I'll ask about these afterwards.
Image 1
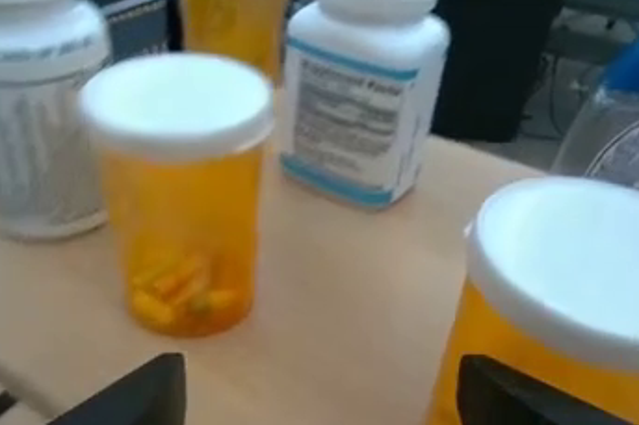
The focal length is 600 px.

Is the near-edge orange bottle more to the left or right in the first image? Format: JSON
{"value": "left"}
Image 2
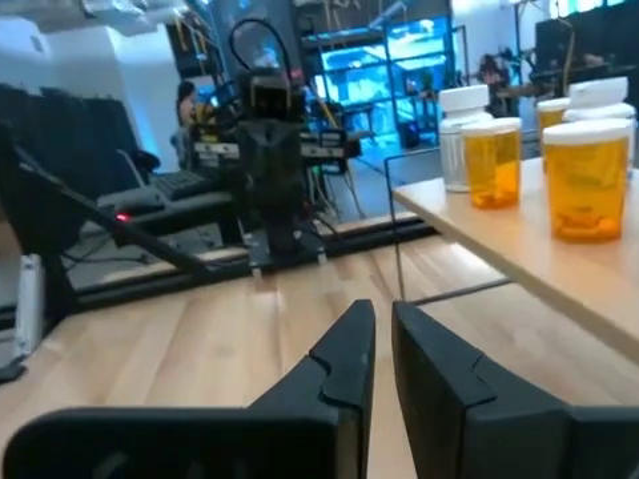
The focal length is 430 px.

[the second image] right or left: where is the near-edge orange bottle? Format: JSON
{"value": "right"}
